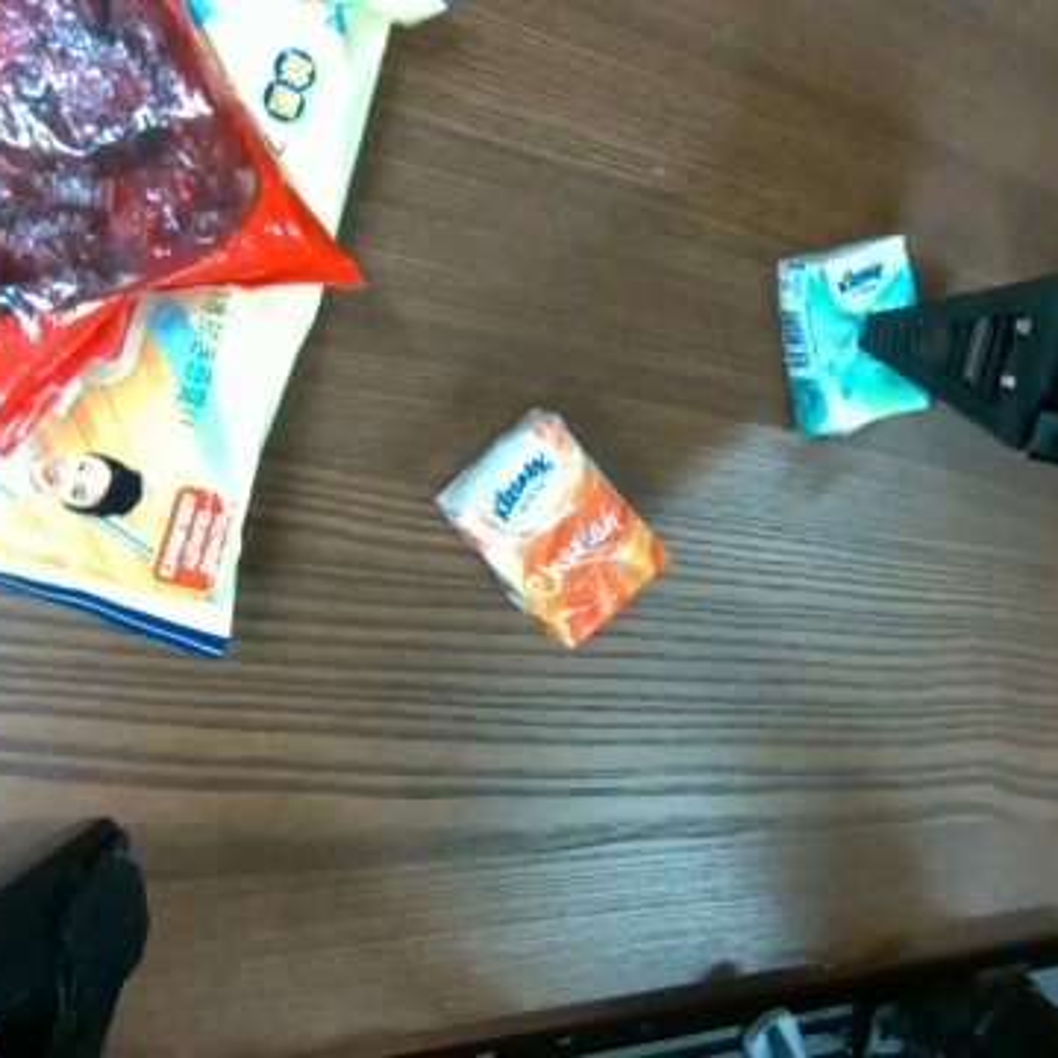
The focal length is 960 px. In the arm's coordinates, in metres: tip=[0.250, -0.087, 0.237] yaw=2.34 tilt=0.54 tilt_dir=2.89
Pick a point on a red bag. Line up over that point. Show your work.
Red bag: pixel (24, 130)
Spot straight below the gripper: (264, 509)
Offset right in the picture ≈ -0.056 m
Offset up in the picture ≈ 0.102 m
Picture right, in the arm's axes = (cos(yaw), sin(yaw)) = (cos(2.34), sin(2.34)) = (-0.696, 0.718)
Picture up, in the arm's axes = (-sin(yaw), cos(yaw)) = (-0.718, -0.696)
Move = offset right × picture right + offset up × picture up = -0.056 × (-0.696, 0.718) + 0.102 × (-0.718, -0.696) = (-0.034, -0.111) m
Target = tip + move = (0.250, -0.087) + (-0.034, -0.111) = (0.216, -0.198) m
Distance to move = √((-0.034)² + (-0.111)²) = 0.116 m
Lined up before moving (within 0.02 m)? 0.116 ≥ 0.02, so no
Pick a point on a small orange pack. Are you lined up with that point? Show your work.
Small orange pack: pixel (536, 509)
Spot straight below the gripper: (264, 509)
Offset right in the picture ≈ 0.085 m
Offset up in the picture ≈ -0.001 m
Picture right, in the arm's axes = (cos(yaw), sin(yaw)) = (cos(2.34), sin(2.34)) = (-0.696, 0.718)
Picture up, in the arm's axes = (-sin(yaw), cos(yaw)) = (-0.718, -0.696)
Move = offset right × picture right + offset up × picture up = 0.085 × (-0.696, 0.718) + (-0.001) × (-0.718, -0.696) = (-0.058, 0.062) m
Target = tip + move = (0.250, -0.087) + (-0.058, 0.062) = (0.192, -0.025) m
Distance to move = √((-0.058)² + 0.062²) = 0.085 m
Lined up (within 0.02 m)? 0.085 ≥ 0.02, so no
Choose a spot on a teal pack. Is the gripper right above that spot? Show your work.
Teal pack: pixel (841, 283)
Spot straight below the gripper: (264, 509)
Offset right in the picture ≈ 0.218 m
Offset up in the picture ≈ 0.080 m
Picture right, in the arm's axes = (cos(yaw), sin(yaw)) = (cos(2.34), sin(2.34)) = (-0.696, 0.718)
Picture up, in the arm's axes = (-sin(yaw), cos(yaw)) = (-0.718, -0.696)
Move = offset right × picture right + offset up × picture up = 0.218 × (-0.696, 0.718) + 0.080 × (-0.718, -0.696) = (-0.209, 0.101) m
Target = tip + move = (0.250, -0.087) + (-0.209, 0.101) = (0.041, 0.014) m
Distance to move = √((-0.209)² + 0.101²) = 0.232 m
Lined up (within 0.02 m)? 0.232 ≥ 0.02, so no
